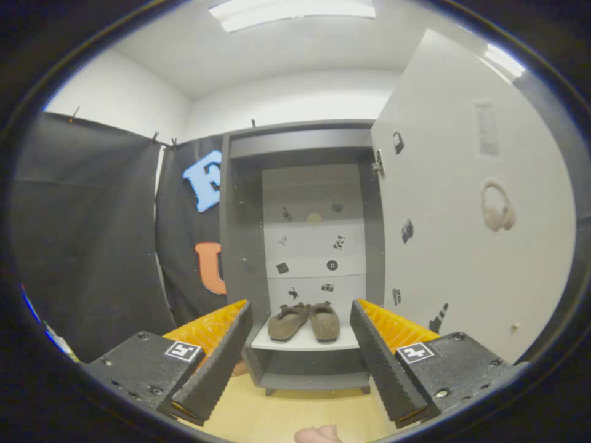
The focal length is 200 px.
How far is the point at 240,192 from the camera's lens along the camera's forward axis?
0.506m

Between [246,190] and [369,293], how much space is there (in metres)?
0.526

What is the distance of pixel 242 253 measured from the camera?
1.629 ft

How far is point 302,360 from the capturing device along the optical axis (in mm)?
544

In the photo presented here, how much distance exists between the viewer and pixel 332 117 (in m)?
1.032

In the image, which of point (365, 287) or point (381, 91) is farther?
point (381, 91)

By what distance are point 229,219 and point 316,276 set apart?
1.253 feet

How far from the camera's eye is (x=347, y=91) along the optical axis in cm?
102.7

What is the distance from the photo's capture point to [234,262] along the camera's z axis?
0.445 meters

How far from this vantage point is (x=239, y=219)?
497mm

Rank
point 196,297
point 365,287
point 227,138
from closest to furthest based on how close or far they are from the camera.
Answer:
point 227,138
point 365,287
point 196,297

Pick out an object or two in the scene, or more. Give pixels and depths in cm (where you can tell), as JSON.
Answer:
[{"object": "cabinet", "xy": [300, 144], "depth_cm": 42.7}, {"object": "door", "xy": [454, 203]}]

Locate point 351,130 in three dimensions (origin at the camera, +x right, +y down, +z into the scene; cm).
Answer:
(13.3, -25.1, 41.3)

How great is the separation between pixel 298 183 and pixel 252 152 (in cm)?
27.6

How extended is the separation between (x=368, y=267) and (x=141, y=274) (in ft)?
3.371

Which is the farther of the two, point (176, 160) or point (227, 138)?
point (176, 160)

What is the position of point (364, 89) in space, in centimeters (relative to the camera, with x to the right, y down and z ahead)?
(46.8, -105.9, 101.0)

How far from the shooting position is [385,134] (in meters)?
0.330
